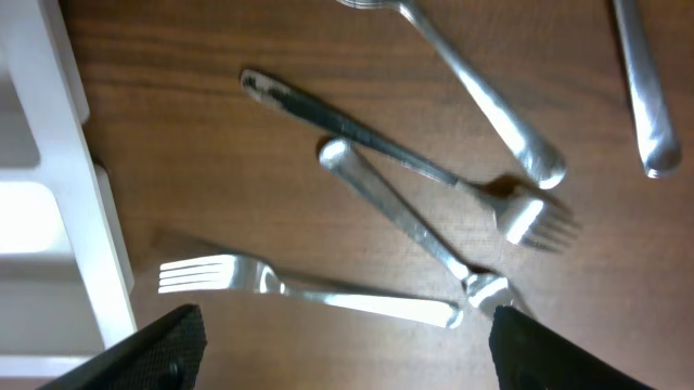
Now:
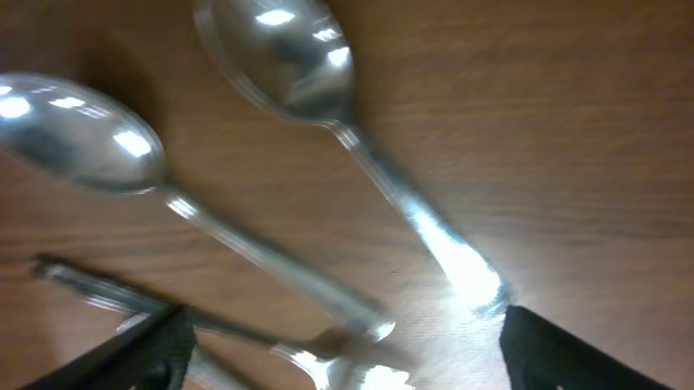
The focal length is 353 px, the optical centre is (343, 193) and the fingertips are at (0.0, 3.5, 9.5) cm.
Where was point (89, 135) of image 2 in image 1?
out of view
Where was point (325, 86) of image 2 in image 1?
out of view
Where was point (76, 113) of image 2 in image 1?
out of view
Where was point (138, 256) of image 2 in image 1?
[350, 78]
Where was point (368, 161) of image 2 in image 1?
out of view
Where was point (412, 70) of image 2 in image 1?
out of view
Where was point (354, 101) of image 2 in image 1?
out of view
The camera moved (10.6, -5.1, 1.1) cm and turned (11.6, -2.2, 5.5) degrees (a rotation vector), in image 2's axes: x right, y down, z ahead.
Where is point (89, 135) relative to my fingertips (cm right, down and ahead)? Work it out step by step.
In image 1: out of view, so can't triangulate
Depth ≈ 14.7 cm
Right of the camera = (x - centre x) × depth / focal length = (89 - 343) × 14.7 / 353 = -10.6 cm
Down from the camera = (y - centre y) × depth / focal length = (135 - 193) × 14.7 / 353 = -2.4 cm
From the fingertips = (right, down, depth) - fingertips = (-10.6, -2.4, 14.7) - (0.0, 3.5, 9.5) = (-10.6, -5.9, 5.2) cm
Between the fingers? no
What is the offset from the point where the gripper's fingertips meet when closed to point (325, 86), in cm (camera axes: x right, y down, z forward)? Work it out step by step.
In image 1: out of view, so can't triangulate
Depth ≈ 15.0 cm
Right of the camera = (x - centre x) × depth / focal length = (325 - 343) × 15.0 / 353 = -0.8 cm
Down from the camera = (y - centre y) × depth / focal length = (86 - 193) × 15.0 / 353 = -4.5 cm
From the fingertips = (right, down, depth) - fingertips = (-0.8, -4.5, 15.0) - (0.0, 3.5, 9.5) = (-0.8, -8.0, 5.5) cm
Between the fingers? no
